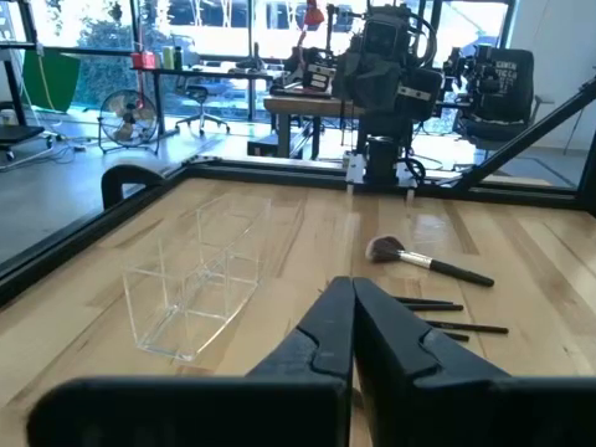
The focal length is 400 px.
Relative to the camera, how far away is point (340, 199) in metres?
0.691

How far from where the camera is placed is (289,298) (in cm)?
41.4

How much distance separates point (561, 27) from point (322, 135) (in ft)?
8.137

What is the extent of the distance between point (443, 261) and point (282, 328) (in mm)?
237

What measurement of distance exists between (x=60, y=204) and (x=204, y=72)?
5.985 ft

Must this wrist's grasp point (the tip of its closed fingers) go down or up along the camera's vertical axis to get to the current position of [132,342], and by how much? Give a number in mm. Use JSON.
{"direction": "down", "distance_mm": 82}

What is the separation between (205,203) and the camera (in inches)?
25.67

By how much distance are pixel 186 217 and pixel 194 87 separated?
158.56 inches

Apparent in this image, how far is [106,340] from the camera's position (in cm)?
35.0

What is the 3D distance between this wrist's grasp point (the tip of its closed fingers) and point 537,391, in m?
0.075

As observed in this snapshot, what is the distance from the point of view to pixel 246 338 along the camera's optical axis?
0.358m

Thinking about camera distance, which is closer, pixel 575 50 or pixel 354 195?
pixel 354 195

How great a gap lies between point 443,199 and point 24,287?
619 mm

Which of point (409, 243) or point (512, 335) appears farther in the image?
point (409, 243)

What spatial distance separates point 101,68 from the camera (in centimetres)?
430.0

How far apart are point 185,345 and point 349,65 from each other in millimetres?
385

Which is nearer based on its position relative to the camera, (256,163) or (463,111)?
(256,163)

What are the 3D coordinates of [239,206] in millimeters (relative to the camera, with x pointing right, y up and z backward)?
(-93, 27, -648)

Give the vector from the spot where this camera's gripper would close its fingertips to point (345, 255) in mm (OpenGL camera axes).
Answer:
(45, -19, -394)

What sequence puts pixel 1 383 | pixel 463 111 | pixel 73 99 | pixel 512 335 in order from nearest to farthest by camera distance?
pixel 1 383, pixel 512 335, pixel 463 111, pixel 73 99

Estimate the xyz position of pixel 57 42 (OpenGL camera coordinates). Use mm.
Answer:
(-2459, 1854, -4223)

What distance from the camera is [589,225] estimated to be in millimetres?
612

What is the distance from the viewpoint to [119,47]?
4.209 metres

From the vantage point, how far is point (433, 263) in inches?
18.52

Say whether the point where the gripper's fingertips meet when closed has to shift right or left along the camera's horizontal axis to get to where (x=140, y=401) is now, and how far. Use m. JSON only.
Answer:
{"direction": "left", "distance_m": 0.029}

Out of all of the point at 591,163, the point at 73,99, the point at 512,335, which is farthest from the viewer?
the point at 73,99

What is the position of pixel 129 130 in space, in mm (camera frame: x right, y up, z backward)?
(-1685, 929, -4116)
